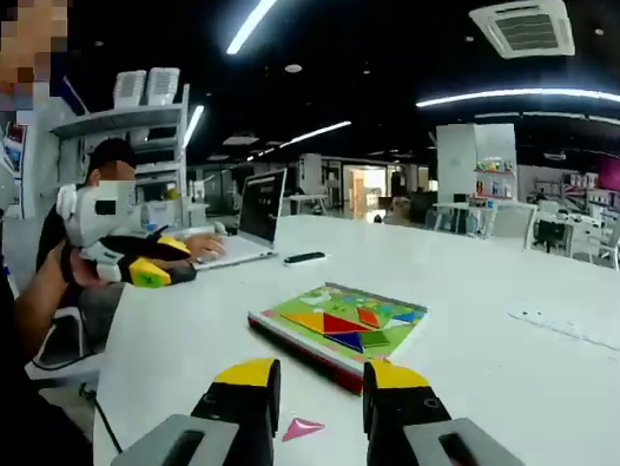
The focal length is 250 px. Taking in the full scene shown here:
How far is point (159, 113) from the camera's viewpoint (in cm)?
179.9

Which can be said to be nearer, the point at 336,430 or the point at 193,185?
the point at 336,430

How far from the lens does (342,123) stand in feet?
16.019

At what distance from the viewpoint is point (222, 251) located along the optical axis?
725mm

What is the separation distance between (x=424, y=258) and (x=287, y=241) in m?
0.537

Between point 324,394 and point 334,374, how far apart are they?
0.111ft

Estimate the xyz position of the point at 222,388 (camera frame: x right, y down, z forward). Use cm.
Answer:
(-3.3, 5.6, 7.4)

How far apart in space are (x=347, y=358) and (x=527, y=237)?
209.0 cm

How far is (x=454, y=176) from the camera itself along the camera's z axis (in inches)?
176.92

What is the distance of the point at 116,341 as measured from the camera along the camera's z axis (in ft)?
0.923

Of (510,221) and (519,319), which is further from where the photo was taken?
(510,221)

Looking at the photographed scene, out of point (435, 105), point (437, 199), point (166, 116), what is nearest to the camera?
point (166, 116)

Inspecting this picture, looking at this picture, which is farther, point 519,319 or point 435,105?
point 435,105

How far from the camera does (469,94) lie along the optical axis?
2.798 metres

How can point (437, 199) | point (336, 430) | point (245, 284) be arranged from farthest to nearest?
point (437, 199) > point (245, 284) > point (336, 430)

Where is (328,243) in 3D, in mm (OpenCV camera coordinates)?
(68, 39, 922)

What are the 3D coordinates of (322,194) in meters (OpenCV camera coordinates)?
(0.269, -0.857, 5.435)

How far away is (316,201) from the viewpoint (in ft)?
17.598

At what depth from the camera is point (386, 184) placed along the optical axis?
508.9cm

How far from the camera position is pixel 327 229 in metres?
1.226

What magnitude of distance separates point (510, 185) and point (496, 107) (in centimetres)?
174.2

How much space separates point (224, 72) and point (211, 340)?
3.561m

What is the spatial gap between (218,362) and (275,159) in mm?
5625
